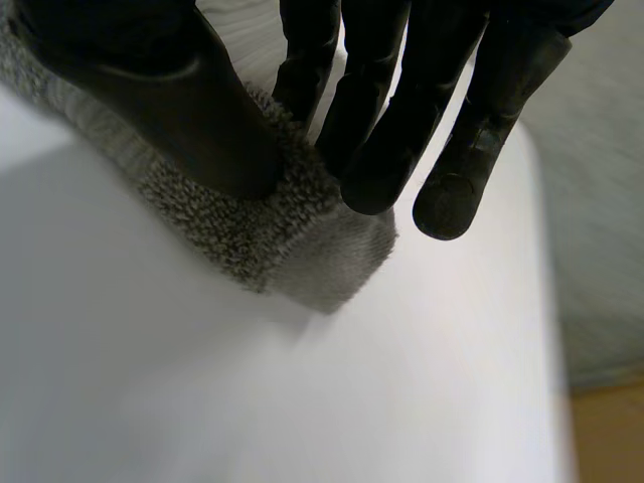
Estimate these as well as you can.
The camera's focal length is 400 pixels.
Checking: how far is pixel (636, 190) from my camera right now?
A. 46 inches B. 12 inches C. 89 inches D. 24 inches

D. 24 inches

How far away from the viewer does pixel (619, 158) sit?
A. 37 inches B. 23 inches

B. 23 inches

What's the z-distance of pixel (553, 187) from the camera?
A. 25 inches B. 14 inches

A. 25 inches

